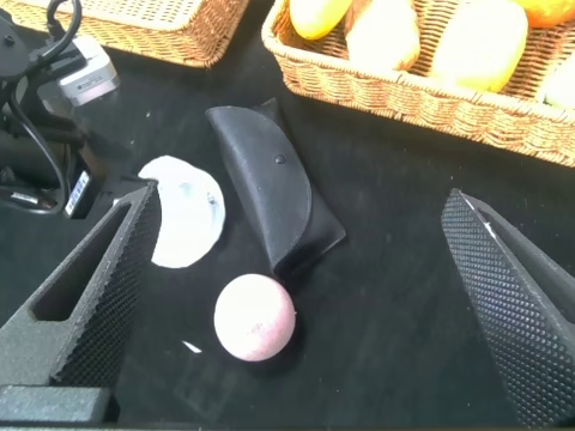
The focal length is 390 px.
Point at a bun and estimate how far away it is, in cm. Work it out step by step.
Position in the image: (255, 316)
Edges: (255, 274), (255, 360)
Span in pixels = 360 - 274 = 86 px
Actual span ~ 6.7 cm
Depth = focal length * actual span / span in pixels = 390 * 6.7 / 86 = 30.4 cm
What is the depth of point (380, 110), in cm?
35.0
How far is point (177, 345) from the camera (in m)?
0.363
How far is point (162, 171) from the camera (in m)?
0.384
